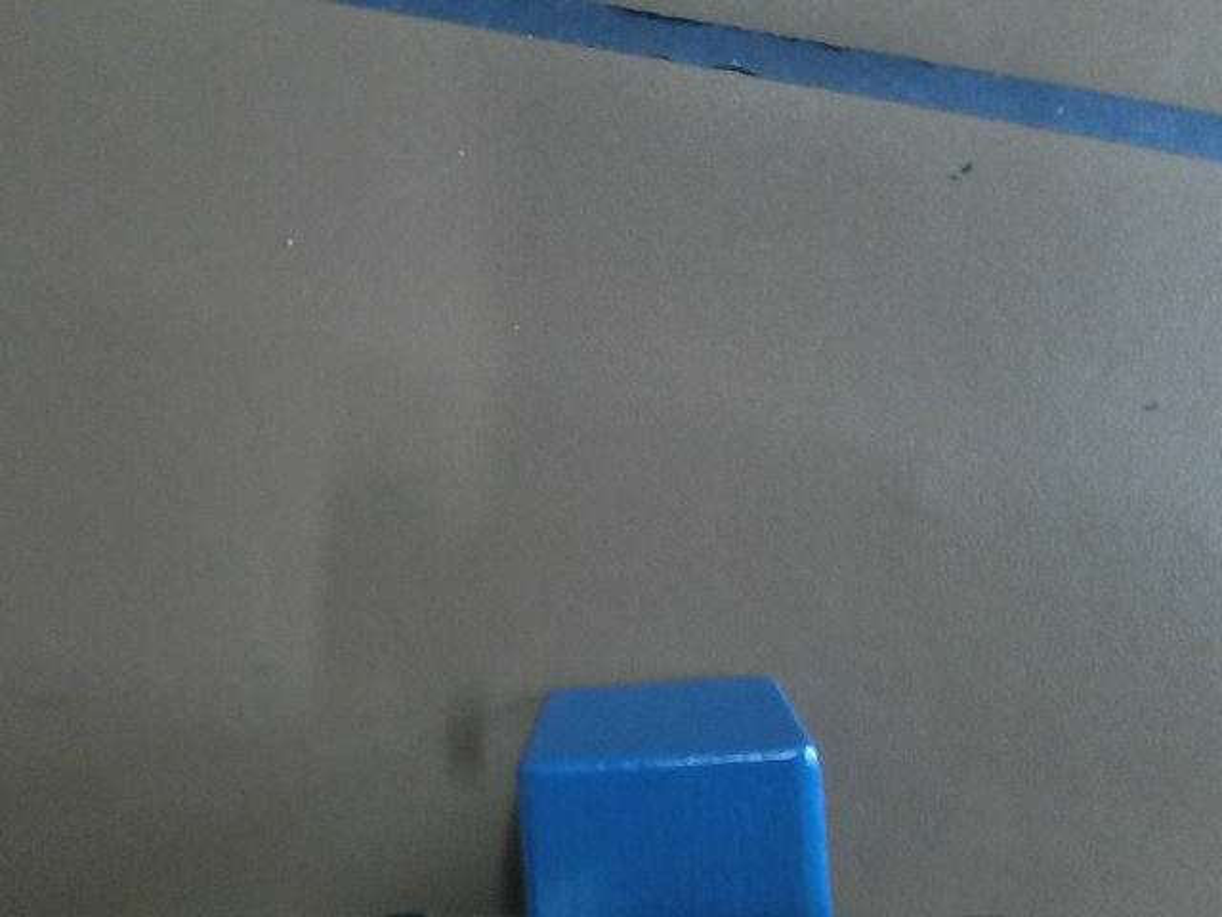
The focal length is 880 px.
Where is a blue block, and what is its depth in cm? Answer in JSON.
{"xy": [673, 797], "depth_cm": 13.8}
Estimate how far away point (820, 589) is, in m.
0.186
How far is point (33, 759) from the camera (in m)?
0.192
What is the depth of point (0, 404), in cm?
19.2
